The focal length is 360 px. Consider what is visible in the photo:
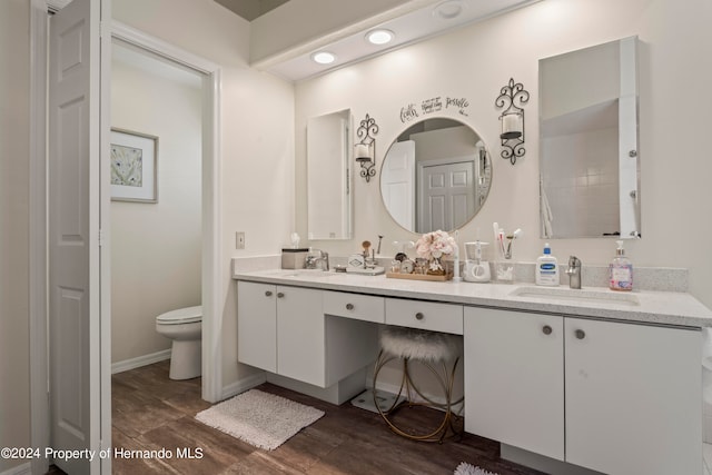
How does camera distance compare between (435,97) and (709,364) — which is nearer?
(709,364)

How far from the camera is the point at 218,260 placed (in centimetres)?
244

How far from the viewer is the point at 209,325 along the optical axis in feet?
8.00

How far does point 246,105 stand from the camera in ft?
8.64

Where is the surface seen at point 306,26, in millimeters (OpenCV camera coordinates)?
(-330, -1411, 2400)

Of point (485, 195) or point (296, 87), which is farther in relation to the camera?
point (296, 87)

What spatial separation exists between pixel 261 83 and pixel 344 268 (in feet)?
5.09

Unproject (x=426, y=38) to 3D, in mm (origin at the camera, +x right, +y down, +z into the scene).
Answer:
(457, -1288, 2326)

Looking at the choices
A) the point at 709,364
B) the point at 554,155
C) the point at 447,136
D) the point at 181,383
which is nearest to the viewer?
the point at 709,364

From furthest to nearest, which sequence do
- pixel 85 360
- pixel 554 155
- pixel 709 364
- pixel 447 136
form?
pixel 447 136, pixel 554 155, pixel 85 360, pixel 709 364

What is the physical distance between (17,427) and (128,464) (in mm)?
499

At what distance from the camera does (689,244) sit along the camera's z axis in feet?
5.26

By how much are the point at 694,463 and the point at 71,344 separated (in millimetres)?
2399

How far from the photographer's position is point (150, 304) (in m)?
3.19

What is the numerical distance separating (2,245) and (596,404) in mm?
2523

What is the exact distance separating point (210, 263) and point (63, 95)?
1198 millimetres

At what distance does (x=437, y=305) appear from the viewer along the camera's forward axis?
66.7 inches

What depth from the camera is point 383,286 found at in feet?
6.14

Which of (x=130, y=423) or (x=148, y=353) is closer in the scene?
(x=130, y=423)

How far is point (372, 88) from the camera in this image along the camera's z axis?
8.47ft

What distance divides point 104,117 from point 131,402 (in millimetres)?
1904

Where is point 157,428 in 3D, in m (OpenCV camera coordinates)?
(-1.14, 1.09, 2.06)

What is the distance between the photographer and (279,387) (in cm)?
261
